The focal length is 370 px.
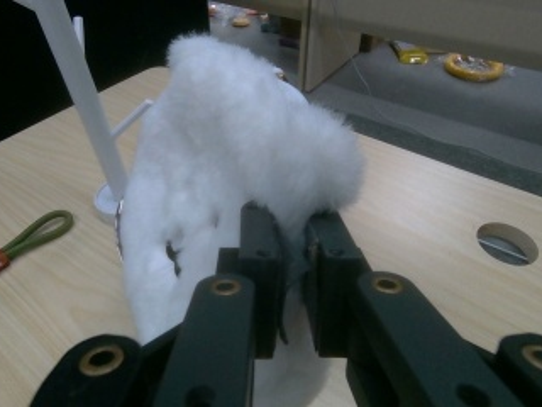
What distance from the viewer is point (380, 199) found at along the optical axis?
382mm

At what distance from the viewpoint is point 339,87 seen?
76.01 inches

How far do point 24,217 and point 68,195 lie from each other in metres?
0.05

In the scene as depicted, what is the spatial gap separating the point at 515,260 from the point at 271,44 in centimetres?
223.1

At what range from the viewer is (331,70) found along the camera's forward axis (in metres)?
1.98

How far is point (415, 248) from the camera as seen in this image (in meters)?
0.34

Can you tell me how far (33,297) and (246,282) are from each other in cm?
30.2

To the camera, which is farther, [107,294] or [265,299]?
[107,294]

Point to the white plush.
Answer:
(241, 144)

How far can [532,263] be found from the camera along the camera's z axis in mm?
327

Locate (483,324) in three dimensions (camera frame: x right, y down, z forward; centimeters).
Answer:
(16.1, 9.2, 28.6)

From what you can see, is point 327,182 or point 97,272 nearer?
point 327,182

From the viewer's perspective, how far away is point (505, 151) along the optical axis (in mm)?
1557

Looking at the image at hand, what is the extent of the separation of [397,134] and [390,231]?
1403 millimetres

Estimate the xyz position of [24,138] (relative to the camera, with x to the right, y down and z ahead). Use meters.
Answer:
(-0.320, -0.085, 0.459)

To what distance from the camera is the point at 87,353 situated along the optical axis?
55 millimetres

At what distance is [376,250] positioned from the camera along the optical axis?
33.6cm

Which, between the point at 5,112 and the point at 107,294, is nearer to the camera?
the point at 107,294
